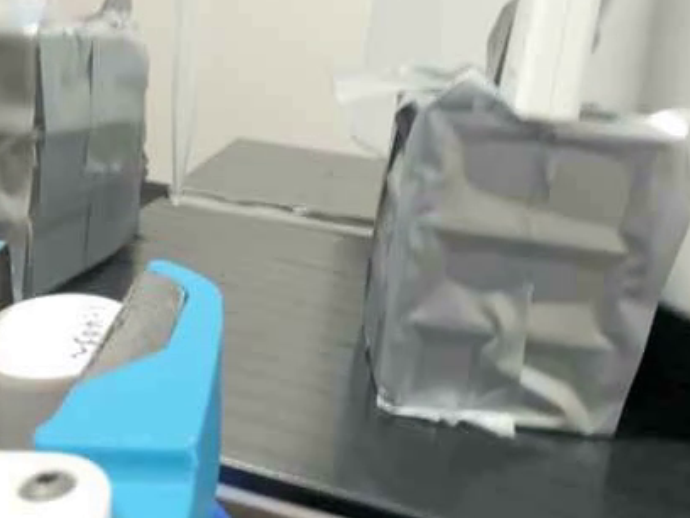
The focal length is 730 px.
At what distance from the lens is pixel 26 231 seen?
29.2cm

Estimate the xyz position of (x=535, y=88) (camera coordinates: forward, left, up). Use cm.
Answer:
(23.7, -6.0, 5.4)

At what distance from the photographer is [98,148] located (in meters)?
0.333

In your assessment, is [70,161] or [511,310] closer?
[511,310]

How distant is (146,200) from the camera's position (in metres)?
0.500

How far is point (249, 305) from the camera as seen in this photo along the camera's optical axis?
1.142 feet

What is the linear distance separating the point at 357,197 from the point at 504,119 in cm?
34.8

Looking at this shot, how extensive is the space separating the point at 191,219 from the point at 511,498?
0.940 feet

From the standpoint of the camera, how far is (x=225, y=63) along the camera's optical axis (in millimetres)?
1123

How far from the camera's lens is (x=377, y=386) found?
279mm

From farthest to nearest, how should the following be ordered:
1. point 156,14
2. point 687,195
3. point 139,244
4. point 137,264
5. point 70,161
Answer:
point 156,14 → point 139,244 → point 137,264 → point 70,161 → point 687,195

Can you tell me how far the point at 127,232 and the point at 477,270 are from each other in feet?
0.667

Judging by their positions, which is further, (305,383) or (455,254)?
(305,383)

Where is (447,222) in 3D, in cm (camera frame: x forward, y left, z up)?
(25.3, -3.5, 1.3)

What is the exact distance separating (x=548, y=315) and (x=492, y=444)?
4.9cm

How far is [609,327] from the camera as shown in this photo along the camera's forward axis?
0.267m

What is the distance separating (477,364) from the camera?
271mm

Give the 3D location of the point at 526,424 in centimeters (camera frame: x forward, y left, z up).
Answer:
(27.9, -6.5, -5.9)

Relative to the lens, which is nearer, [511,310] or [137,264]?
[511,310]

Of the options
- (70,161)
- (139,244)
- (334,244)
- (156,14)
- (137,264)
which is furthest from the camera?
(156,14)

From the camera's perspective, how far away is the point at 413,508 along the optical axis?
224 mm

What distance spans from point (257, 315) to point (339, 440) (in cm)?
10.2

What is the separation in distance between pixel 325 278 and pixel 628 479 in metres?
0.185
